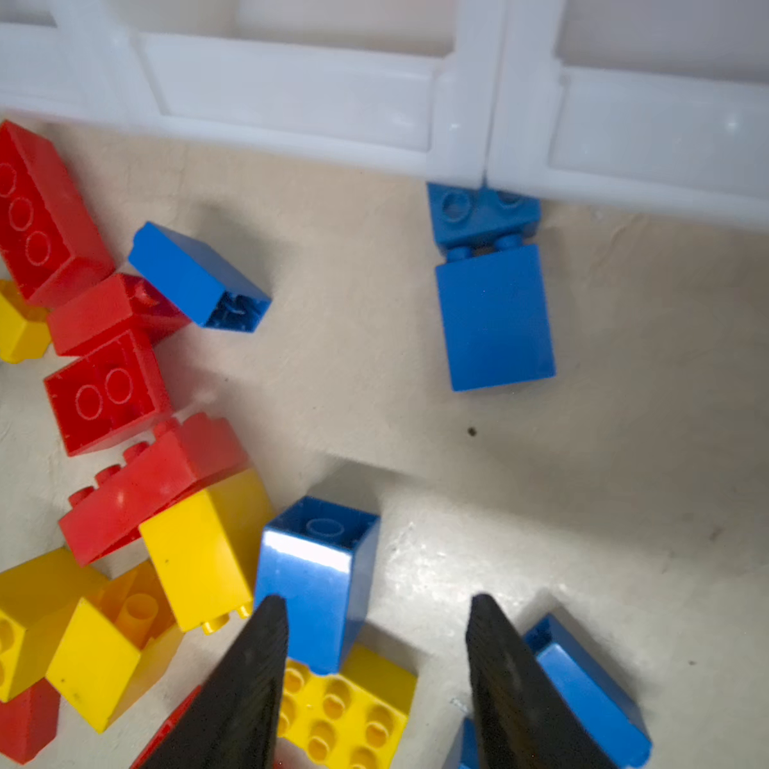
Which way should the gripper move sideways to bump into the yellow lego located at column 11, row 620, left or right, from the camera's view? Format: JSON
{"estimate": "left"}
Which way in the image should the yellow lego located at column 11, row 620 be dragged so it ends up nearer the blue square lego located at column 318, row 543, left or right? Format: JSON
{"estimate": "right"}
